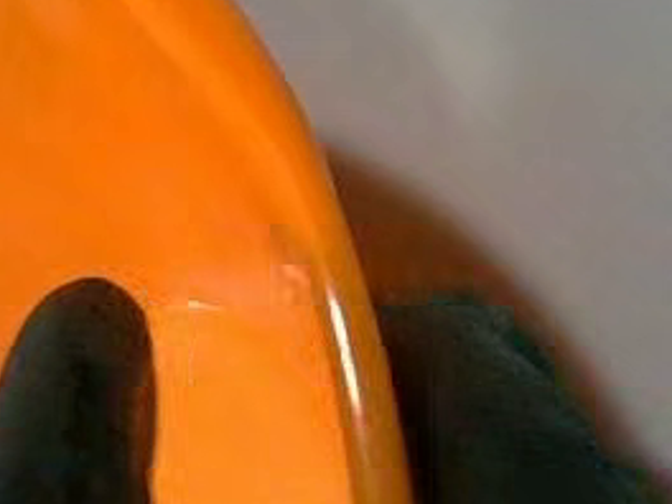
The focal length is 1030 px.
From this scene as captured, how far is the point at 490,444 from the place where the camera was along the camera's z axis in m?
0.074

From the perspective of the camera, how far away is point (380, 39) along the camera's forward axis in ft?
0.479

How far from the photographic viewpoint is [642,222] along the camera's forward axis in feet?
0.372

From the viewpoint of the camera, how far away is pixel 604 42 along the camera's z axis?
0.120 metres

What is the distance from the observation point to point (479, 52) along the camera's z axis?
132mm

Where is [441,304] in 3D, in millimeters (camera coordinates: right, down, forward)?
(9, 5, 97)

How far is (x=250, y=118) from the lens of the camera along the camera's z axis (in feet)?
0.331

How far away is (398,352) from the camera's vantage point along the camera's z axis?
89 mm

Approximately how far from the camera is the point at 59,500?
66 mm

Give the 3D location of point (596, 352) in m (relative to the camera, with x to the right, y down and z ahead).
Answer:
(0.028, 0.011, 0.116)

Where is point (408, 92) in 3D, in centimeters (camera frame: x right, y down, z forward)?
(0.9, -2.1, 14.0)

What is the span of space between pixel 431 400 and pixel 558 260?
0.045m

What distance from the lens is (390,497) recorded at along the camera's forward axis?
0.072 m

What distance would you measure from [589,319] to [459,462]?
4.8 cm
